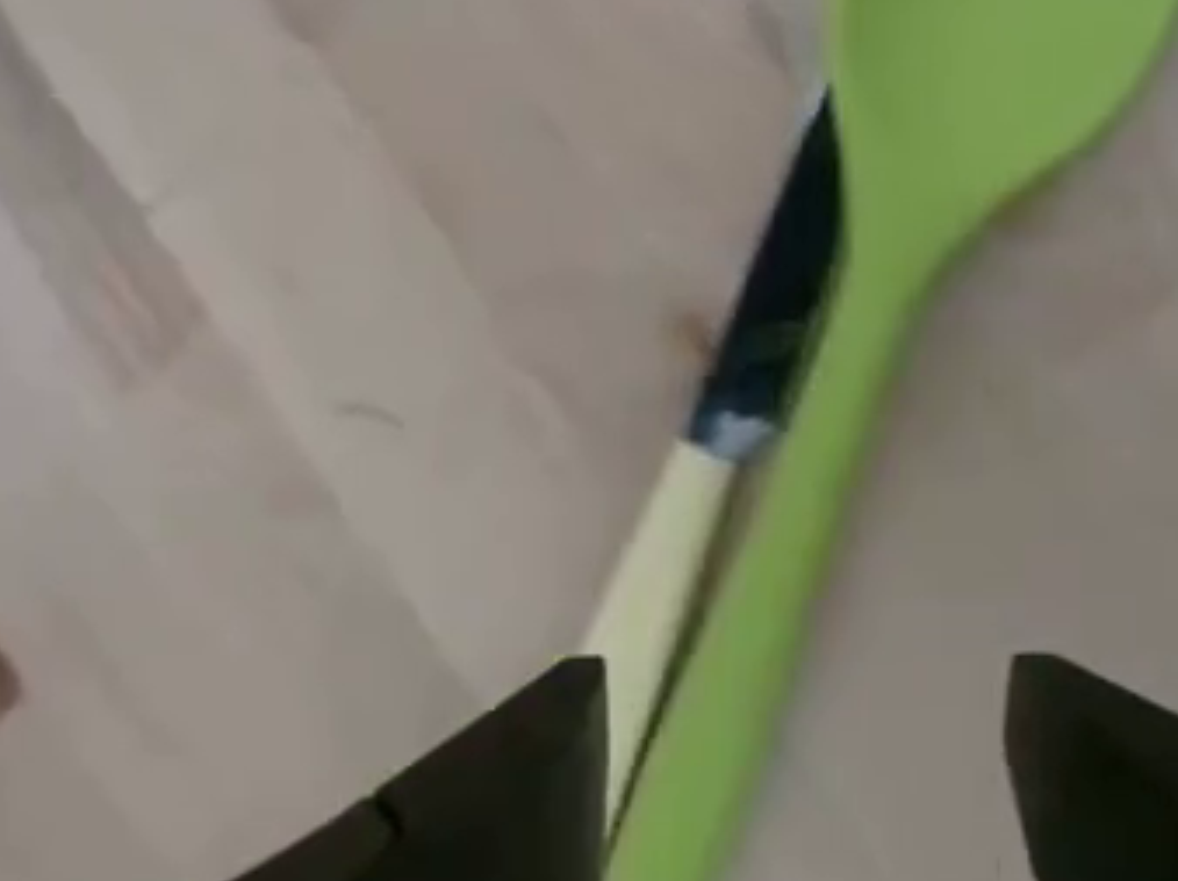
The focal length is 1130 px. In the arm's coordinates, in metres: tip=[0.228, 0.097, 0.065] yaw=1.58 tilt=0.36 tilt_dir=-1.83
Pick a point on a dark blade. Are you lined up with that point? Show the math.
Dark blade: pixel (709, 503)
Spot straight below the gripper: (921, 516)
Gap right in the picture ~ -0.032 m
Gap up in the picture ~ 0.001 m
Picture right, in the arm's axes = (cos(yaw), sin(yaw)) = (cos(1.58), sin(1.58)) = (-0.009, 1.000)
Picture up, in the arm's axes = (-sin(yaw), cos(yaw)) = (-1.000, -0.009)
Move = gap right * picture right + gap up * picture up = -0.032 * (-0.009, 1.000) + 0.001 * (-1.000, -0.009) = (-0.001, -0.032) m
Goal = tip + move = (0.228, 0.097) + (-0.001, -0.032) = (0.227, 0.065) m
Length of the move = sqrt((-0.001)**2 + (-0.032)**2) = 0.032 m
Lined up (within 0.02 m)? 0.032 >= 0.02, so no
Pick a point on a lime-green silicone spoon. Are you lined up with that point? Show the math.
Lime-green silicone spoon: pixel (918, 290)
Spot straight below the gripper: (921, 516)
Gap right in the picture ~ -0.001 m
Gap up in the picture ~ 0.035 m
Picture right, in the arm's axes = (cos(yaw), sin(yaw)) = (cos(1.58), sin(1.58)) = (-0.009, 1.000)
Picture up, in the arm's axes = (-sin(yaw), cos(yaw)) = (-1.000, -0.009)
Move = gap right * picture right + gap up * picture up = -0.001 * (-0.009, 1.000) + 0.035 * (-1.000, -0.009) = (-0.035, -0.001) m
Goal = tip + move = (0.228, 0.097) + (-0.035, -0.001) = (0.193, 0.096) m
Length of the move = sqrt((-0.035)**2 + (-0.001)**2) = 0.035 m
Lined up (within 0.02 m)? 0.035 >= 0.02, so no
